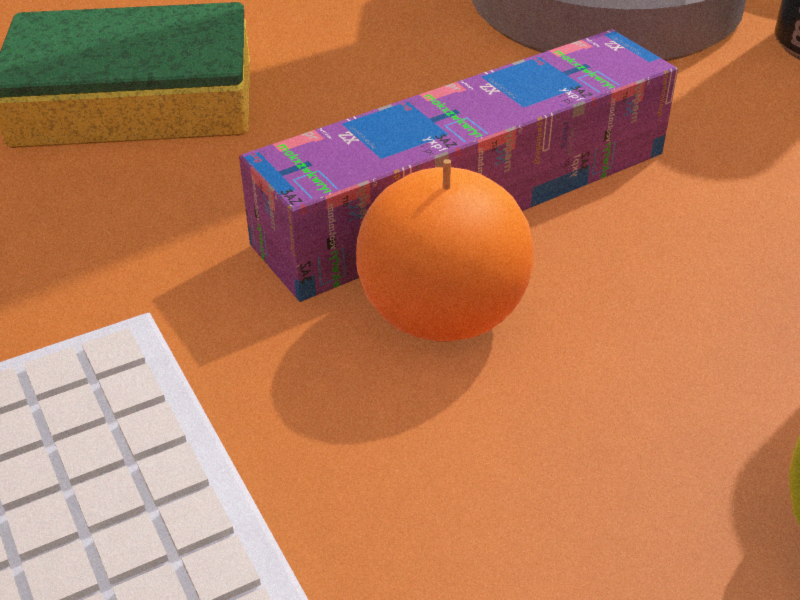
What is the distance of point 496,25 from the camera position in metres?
0.539

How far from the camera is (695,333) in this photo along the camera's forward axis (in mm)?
377

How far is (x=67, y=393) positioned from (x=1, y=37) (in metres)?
0.284

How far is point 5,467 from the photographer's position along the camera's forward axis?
1.022 feet

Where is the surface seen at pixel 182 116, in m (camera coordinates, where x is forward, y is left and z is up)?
(0.464, 0.094, 0.079)

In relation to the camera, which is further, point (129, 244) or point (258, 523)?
point (129, 244)

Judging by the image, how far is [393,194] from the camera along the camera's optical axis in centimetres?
35.3

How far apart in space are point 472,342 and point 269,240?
84mm

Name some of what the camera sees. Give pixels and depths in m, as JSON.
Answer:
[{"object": "box", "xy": [472, 123], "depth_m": 0.403}]

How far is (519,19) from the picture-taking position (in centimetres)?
52.3

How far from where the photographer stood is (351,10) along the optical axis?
22.26 inches

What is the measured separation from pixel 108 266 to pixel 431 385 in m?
0.137

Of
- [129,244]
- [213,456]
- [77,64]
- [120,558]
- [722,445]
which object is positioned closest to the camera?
[120,558]

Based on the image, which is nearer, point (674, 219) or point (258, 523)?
point (258, 523)

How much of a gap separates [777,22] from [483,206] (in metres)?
0.266

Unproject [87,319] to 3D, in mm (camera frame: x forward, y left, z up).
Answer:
(385, 112, -7)

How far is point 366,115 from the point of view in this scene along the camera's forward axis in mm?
407

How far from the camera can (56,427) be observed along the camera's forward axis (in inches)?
12.72
